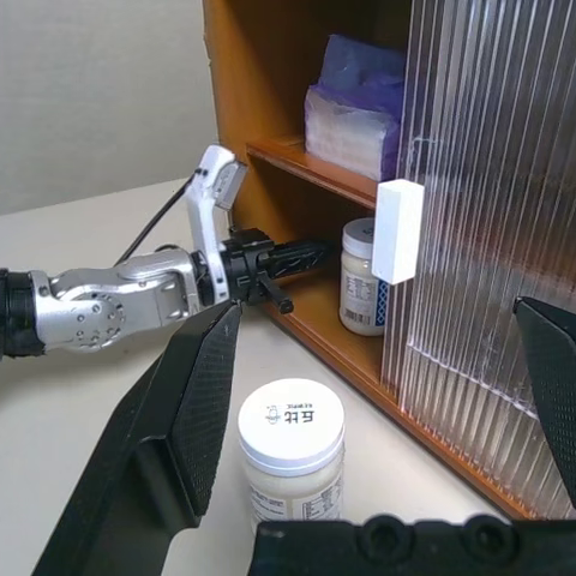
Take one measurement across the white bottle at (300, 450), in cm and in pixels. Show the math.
True span ≈ 4.2 cm
Endpoints: (244, 457), (342, 445)
Span in the image = sqrt((342 - 244)^2 + (457 - 445)^2) = 99 px
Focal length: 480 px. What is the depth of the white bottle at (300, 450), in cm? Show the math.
Distance from the camera = focal length * true span / span in the image = 480 * 4.2 / 99 = 20.4 cm
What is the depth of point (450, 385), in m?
0.258
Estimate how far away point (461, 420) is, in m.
0.262
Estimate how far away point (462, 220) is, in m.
0.219
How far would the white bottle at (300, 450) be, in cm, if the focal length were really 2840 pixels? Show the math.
Distance from the camera = focal length * true span / span in the image = 2840 * 4.2 / 99 = 120.5 cm
